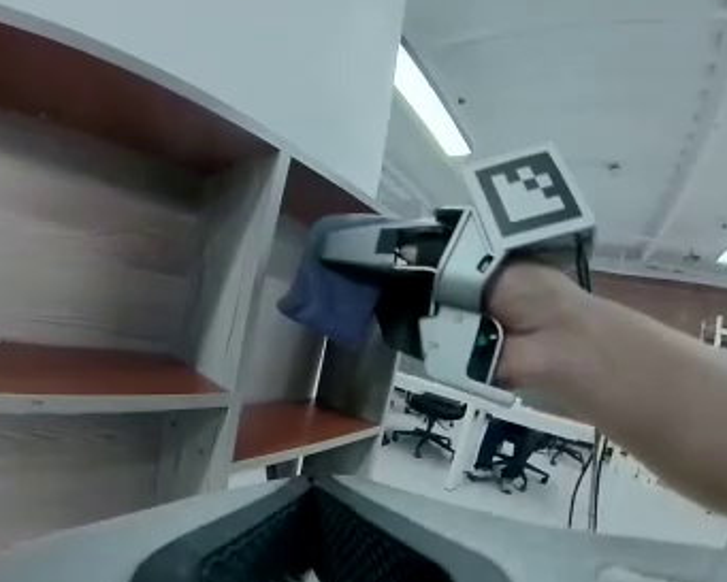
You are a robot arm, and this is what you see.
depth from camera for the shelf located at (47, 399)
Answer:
Its depth is about 125 mm.
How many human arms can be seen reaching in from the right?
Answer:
One
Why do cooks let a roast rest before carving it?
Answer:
So it keeps its juices.
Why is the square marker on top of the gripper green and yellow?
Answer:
The square marker is actually black and white.
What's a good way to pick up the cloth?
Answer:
Pinch a fold and lift gently.
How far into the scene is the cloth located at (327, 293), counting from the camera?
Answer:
Roughly 255 mm.
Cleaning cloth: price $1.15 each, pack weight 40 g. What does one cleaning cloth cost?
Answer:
$1.15
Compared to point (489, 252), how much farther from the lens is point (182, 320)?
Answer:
Point (182, 320) is farther by 118 mm.
